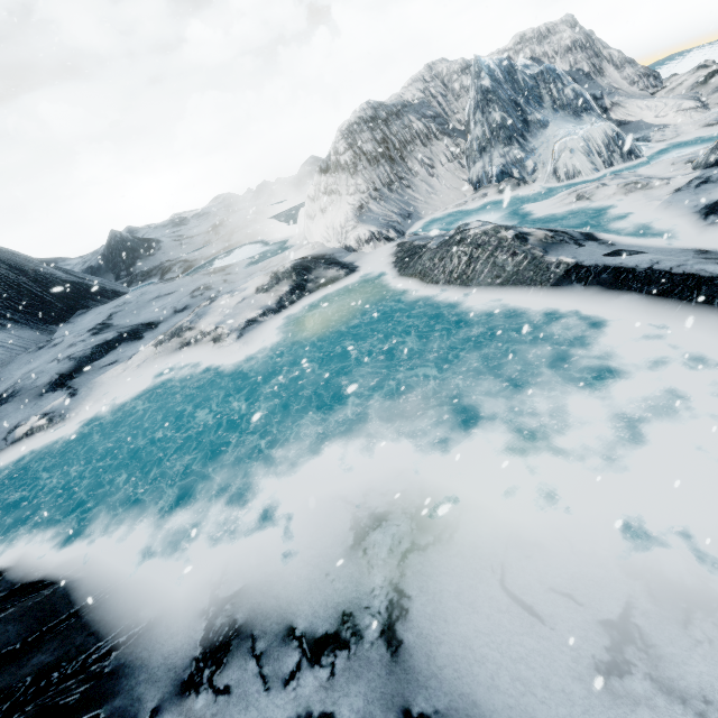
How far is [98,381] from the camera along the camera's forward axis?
39.4 ft

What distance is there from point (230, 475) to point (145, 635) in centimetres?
256

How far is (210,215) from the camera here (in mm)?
49406

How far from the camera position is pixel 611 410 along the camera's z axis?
5.04 m

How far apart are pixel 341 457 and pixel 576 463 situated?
131 inches

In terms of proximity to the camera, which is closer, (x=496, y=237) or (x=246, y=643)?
(x=246, y=643)

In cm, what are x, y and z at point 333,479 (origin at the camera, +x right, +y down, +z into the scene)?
(-39, 185, 550)

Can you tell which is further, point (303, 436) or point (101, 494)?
point (101, 494)

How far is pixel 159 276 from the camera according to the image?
27.4 m

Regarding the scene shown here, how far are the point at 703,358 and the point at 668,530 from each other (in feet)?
9.79

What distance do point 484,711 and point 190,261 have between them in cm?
2968

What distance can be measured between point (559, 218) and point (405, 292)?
18.6 ft

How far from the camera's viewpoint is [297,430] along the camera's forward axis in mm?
6973

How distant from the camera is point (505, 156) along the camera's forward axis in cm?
1617

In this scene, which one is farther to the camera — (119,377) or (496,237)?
(119,377)

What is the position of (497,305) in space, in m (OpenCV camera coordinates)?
(3.14, -1.21, 8.15)

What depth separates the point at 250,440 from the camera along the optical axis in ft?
23.7

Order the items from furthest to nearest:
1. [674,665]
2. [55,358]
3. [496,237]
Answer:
[55,358] > [496,237] > [674,665]

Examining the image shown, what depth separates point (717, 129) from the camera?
13.0m

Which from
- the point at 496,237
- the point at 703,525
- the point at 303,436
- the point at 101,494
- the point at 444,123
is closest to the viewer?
the point at 703,525

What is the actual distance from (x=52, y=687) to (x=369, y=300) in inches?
381

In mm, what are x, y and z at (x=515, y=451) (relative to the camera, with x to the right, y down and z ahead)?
(2169, 1283, 4977)

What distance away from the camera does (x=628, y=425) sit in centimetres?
475
